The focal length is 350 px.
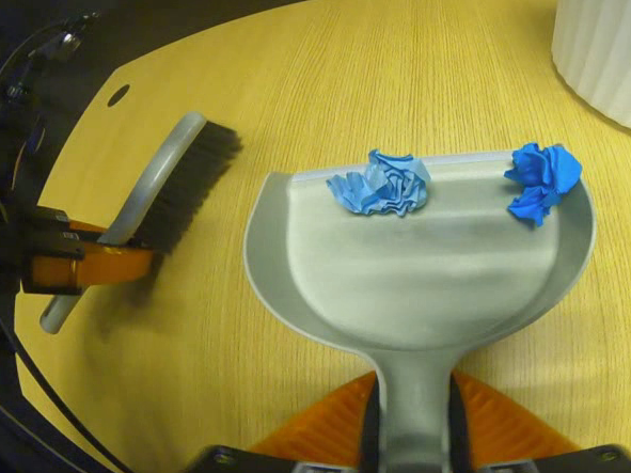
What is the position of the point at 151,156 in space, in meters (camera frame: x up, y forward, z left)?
(0.087, 0.306, 0.162)

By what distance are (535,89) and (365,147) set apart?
13.7 cm

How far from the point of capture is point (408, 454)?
101 mm

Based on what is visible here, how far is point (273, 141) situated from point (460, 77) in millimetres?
149

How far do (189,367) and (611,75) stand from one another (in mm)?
348

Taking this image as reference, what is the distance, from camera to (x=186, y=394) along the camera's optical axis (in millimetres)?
203

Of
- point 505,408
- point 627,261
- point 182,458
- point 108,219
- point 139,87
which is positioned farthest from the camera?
point 139,87

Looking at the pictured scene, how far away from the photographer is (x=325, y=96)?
0.257m

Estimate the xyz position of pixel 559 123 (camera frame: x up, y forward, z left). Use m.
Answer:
(0.091, 0.182, -0.157)

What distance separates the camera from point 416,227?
18.5cm

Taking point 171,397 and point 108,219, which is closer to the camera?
point 171,397

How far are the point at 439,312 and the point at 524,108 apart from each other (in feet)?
0.554

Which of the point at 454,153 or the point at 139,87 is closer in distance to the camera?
the point at 454,153

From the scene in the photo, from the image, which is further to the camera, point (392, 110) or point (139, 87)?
point (139, 87)

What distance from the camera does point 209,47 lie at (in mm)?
377

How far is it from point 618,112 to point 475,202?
0.135 m

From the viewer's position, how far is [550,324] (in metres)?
0.142

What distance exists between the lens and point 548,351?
0.137 meters

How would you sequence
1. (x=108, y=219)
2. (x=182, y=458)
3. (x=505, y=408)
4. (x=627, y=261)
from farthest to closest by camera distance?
1. (x=108, y=219)
2. (x=182, y=458)
3. (x=627, y=261)
4. (x=505, y=408)

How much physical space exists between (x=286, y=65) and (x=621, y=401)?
381 mm

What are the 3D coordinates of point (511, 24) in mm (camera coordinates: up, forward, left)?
(234, 236, -165)

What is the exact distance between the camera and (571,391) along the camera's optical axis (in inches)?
4.86

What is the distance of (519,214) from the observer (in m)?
0.156
